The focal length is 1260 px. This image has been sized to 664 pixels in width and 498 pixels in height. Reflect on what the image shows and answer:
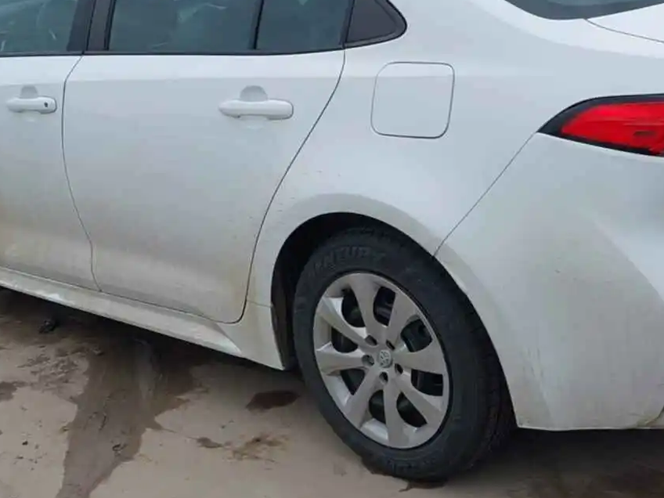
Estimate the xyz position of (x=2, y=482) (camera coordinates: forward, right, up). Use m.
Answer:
(3.74, -0.95, -0.67)

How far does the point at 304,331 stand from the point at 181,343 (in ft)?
3.81

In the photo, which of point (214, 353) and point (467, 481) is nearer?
point (467, 481)

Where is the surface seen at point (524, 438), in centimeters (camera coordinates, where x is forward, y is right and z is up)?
(363, 56, -55)

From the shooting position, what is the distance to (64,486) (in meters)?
3.68

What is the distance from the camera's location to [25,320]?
4.98m

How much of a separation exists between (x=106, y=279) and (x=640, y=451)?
1.75 metres

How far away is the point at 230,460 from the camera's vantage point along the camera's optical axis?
3718mm

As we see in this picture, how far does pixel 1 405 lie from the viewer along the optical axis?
4248mm

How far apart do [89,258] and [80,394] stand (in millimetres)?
480

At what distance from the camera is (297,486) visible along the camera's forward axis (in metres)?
3.53

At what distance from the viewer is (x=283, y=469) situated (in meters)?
3.63

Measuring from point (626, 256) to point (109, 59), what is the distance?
6.09ft

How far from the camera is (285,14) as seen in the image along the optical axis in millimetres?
3459

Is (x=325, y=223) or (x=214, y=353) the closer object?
(x=325, y=223)

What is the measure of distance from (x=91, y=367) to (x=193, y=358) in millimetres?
352

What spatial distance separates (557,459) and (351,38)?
4.24ft

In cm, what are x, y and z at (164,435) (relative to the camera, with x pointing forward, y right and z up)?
(392, -51, -57)

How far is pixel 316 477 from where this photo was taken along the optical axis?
3.57 metres

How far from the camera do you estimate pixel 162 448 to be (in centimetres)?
384
